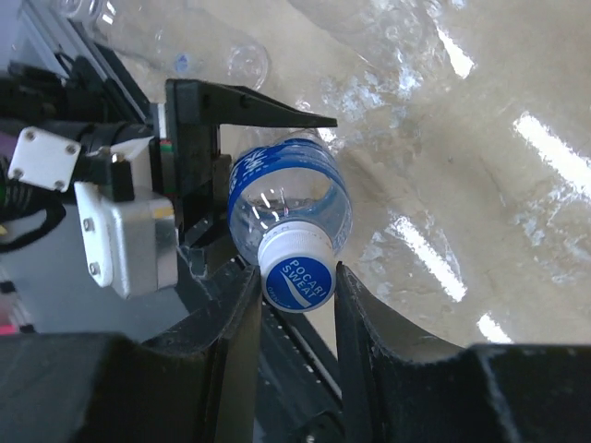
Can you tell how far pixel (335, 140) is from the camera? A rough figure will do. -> Approximately 363 millimetres
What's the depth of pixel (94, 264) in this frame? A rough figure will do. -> Approximately 155 millimetres
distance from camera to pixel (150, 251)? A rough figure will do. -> Approximately 151 millimetres
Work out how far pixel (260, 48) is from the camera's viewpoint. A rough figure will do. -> Approximately 392 millimetres
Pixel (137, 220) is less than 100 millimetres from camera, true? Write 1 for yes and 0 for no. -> 0
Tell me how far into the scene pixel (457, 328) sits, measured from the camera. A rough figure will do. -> Approximately 323 millimetres
